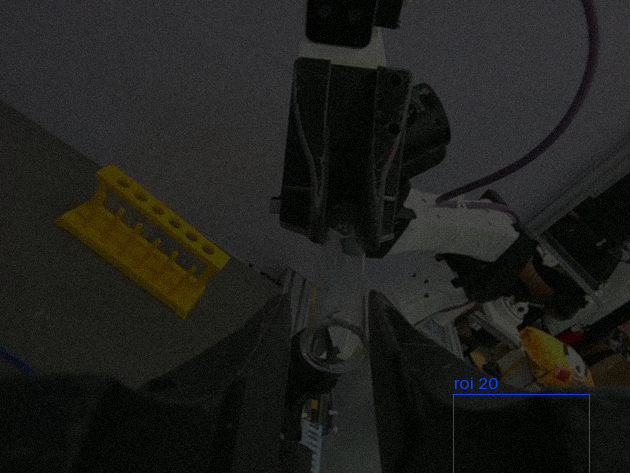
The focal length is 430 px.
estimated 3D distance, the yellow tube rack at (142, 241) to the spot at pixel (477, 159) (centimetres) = 60
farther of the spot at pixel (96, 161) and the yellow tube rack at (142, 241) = spot at pixel (96, 161)
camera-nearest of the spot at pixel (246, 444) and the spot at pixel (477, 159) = spot at pixel (246, 444)
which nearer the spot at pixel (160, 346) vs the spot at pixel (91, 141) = spot at pixel (160, 346)
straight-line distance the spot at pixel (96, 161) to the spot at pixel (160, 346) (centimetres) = 40
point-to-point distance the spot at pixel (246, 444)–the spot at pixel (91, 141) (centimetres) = 89
